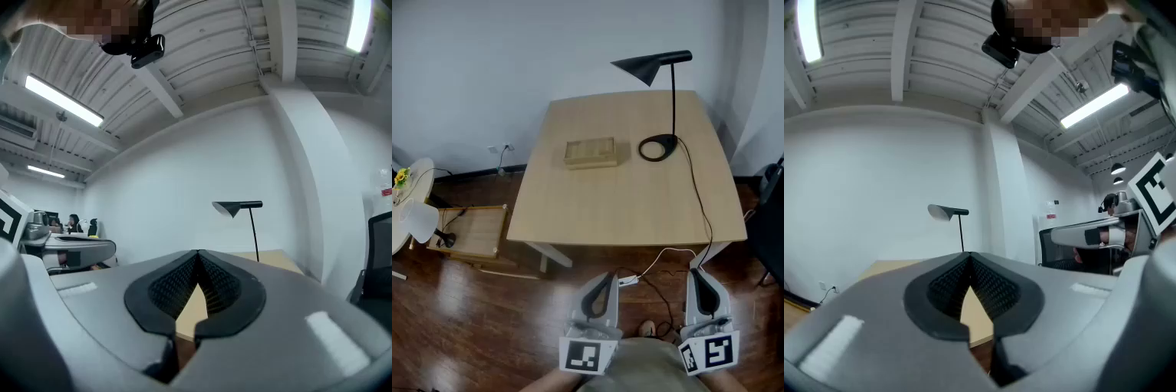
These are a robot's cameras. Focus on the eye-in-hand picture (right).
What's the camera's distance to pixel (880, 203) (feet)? It's roughly 3.1 feet from the lens.
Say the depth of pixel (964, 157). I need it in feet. Pixel (964, 157) sits about 4.9 feet away.
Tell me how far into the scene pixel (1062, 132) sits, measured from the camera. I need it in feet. I'd estimate 6.9 feet.
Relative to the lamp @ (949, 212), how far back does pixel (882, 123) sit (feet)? 1.4 feet behind.
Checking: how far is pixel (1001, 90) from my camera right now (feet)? Maybe 4.6 feet.
